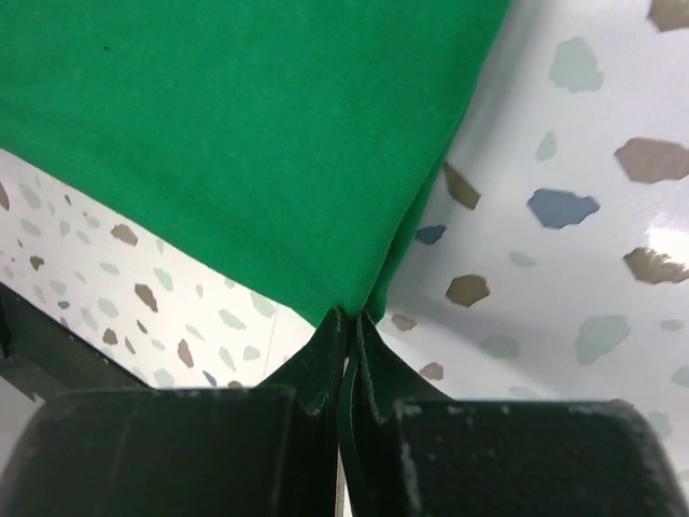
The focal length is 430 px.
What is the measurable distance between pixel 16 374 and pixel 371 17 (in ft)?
1.463

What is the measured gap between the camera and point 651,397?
0.449ft

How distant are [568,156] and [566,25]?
0.034 m

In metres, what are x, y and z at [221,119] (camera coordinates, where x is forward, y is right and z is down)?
(0.150, -0.047, -0.052)

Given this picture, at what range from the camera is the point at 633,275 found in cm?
12.4

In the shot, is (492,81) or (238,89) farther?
(238,89)

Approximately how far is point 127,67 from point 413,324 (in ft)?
0.484

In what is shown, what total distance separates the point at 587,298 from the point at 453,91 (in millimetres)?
77

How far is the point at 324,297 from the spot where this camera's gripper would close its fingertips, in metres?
0.014

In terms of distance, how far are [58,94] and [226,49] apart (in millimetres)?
91

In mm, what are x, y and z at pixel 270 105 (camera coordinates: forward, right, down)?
(140, -27, -53)

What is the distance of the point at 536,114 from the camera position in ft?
0.389

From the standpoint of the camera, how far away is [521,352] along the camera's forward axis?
152 mm

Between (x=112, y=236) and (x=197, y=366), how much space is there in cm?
8.9

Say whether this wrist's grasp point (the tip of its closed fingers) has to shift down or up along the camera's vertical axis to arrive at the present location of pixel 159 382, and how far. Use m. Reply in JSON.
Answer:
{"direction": "down", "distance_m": 0.061}

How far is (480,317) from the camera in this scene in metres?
0.153

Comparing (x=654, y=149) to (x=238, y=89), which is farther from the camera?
(x=238, y=89)

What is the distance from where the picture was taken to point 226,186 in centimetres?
15.9

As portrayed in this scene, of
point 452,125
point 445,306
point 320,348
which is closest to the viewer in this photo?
point 320,348

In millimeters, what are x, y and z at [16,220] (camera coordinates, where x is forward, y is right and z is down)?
(279, -225, -30)

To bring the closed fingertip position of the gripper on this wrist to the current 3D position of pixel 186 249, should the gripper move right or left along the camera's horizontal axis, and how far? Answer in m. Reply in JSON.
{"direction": "left", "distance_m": 0.070}

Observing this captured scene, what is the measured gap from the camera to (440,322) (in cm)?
16.2

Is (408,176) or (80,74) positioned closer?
(408,176)

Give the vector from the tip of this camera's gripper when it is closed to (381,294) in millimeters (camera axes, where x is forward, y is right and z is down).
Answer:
(5, 12, -7)

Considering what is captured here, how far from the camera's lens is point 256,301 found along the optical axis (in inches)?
8.04

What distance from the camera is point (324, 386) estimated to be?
7.9 centimetres

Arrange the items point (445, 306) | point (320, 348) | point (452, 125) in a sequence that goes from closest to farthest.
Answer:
1. point (320, 348)
2. point (452, 125)
3. point (445, 306)
